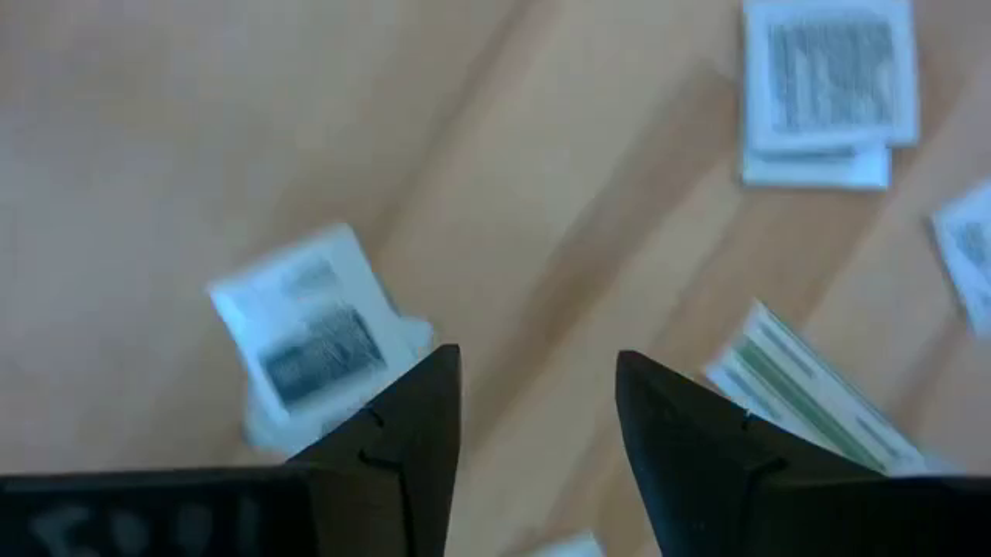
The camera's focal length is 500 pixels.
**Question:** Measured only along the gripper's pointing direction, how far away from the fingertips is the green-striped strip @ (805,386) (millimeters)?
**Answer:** 58

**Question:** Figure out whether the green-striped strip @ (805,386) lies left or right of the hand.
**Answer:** right

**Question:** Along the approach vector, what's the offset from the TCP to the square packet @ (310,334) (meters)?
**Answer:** 0.054

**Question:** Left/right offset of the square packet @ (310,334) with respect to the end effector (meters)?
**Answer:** 0.073 left

